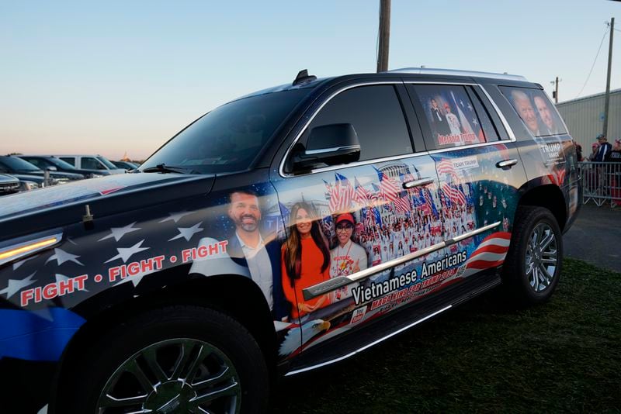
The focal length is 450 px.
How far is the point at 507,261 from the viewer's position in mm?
3633

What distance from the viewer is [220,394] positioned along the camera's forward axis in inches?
76.3

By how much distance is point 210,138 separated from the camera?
9.47 feet

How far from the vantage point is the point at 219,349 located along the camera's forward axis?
6.28 feet

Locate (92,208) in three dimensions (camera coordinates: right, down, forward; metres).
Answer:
(-0.87, 0.00, 1.82)

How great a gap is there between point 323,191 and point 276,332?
2.43ft

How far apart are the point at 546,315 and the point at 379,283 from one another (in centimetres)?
203

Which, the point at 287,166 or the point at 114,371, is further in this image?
the point at 287,166

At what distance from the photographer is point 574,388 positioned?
2.61 m

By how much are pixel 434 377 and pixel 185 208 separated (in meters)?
1.87

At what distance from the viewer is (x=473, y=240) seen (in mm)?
3162

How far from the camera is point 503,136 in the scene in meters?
3.62

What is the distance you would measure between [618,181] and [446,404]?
11.4 metres

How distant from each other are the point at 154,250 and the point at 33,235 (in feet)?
1.37

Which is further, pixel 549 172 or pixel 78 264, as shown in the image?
pixel 549 172

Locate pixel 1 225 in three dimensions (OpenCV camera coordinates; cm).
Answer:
(-114, 7, 167)

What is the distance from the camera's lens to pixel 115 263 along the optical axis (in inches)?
66.7

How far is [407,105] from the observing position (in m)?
3.04

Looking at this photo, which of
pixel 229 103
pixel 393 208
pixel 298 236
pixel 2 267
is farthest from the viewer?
pixel 229 103

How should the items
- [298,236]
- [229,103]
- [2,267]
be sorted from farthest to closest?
[229,103] → [298,236] → [2,267]

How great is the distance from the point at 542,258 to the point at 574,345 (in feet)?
2.95

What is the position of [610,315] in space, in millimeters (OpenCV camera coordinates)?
(2467, 890, 3725)

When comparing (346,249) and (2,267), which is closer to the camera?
(2,267)
